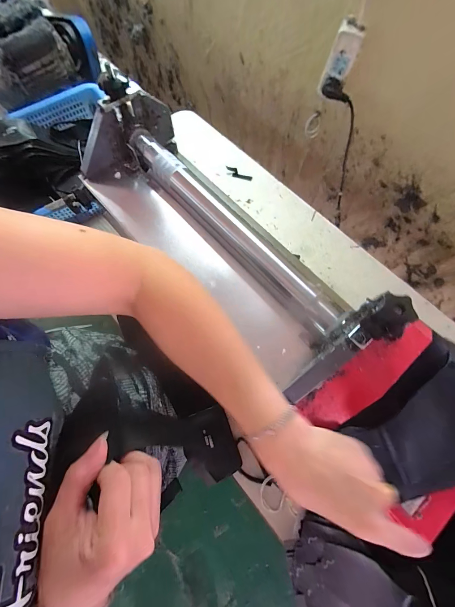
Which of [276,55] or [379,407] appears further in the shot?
[276,55]

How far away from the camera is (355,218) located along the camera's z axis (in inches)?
36.95

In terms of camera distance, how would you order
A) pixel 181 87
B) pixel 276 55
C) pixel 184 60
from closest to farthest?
pixel 276 55
pixel 184 60
pixel 181 87

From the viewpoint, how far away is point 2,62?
26.19 inches

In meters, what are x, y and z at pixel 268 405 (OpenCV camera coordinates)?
(0.034, 0.086, 0.231)

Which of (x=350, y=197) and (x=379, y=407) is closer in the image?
(x=379, y=407)

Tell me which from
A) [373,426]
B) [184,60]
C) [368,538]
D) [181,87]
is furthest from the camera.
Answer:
[181,87]

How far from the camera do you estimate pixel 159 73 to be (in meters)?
1.23

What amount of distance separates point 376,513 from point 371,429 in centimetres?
12.1

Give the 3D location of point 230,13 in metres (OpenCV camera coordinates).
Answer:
(0.009, -0.859, 0.820)

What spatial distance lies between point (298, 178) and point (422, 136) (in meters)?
0.44

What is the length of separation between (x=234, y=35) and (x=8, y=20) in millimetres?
608

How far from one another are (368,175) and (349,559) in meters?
0.87

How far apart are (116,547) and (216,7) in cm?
122.9

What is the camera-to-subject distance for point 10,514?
0.17 metres

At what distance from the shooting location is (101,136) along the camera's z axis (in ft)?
1.61

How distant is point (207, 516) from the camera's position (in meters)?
1.15

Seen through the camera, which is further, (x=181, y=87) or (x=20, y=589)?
(x=181, y=87)

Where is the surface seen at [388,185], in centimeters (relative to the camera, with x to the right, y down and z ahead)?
(44.7, -32.7, 76.9)

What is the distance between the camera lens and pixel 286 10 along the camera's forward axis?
684 millimetres

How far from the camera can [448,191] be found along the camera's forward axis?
2.152 feet

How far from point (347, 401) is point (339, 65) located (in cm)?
71.2

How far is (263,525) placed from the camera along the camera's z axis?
112.6 cm
